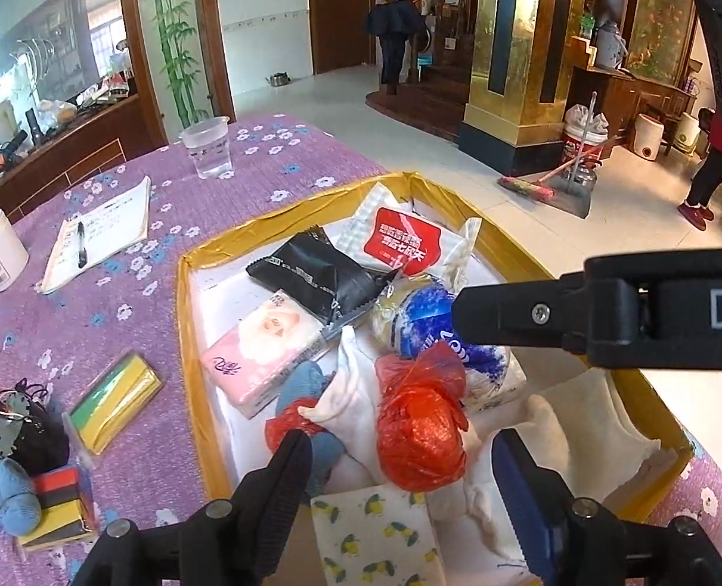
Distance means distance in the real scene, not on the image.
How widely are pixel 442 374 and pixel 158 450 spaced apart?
0.196 metres

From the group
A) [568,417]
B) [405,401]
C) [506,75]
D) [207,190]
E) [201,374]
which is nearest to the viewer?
[405,401]

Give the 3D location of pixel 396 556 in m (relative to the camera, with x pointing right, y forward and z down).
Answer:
(0.012, 0.125, 0.110)

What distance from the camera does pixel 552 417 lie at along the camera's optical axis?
0.159 m

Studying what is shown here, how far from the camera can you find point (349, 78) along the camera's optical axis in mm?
3916

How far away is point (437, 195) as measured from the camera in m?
0.307

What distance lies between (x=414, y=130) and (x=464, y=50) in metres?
1.135

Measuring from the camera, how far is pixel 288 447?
10.2 cm

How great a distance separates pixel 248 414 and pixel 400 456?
0.122 metres

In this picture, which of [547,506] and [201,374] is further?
[201,374]

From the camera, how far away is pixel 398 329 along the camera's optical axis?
20.5cm

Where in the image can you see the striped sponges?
(60,510)

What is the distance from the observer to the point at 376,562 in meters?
0.125

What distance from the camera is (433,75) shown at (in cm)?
281.7

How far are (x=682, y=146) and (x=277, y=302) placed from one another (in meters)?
4.652

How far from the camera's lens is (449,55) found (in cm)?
284.1

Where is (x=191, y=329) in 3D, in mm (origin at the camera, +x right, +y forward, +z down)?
(-121, 239, 22)

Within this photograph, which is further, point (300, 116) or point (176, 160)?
point (300, 116)
